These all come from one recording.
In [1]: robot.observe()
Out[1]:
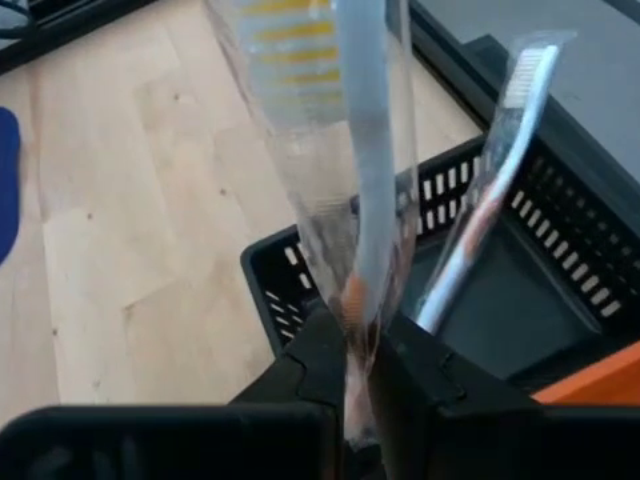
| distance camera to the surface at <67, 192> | 321 millimetres |
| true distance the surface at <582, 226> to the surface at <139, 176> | 281 millimetres |
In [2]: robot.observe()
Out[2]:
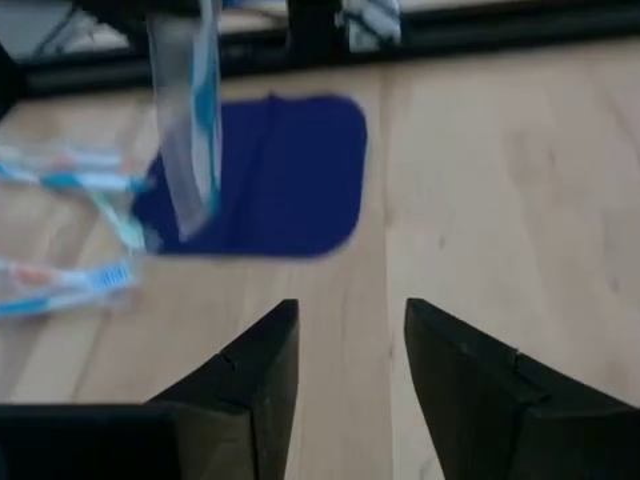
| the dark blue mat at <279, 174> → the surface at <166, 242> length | 103 millimetres |
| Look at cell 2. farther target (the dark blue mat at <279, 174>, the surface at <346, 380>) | the dark blue mat at <279, 174> |
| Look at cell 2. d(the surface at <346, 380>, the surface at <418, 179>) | 164 millimetres |
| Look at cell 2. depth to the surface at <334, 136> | 371 millimetres |
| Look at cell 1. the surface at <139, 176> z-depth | 315 millimetres |
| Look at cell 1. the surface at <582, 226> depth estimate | 199 millimetres |
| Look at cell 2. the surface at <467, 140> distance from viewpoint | 348 millimetres |
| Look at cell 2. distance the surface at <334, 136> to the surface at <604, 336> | 241 millimetres |
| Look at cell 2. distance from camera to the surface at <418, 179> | 329 millimetres |
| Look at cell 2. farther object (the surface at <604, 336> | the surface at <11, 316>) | the surface at <11, 316> |
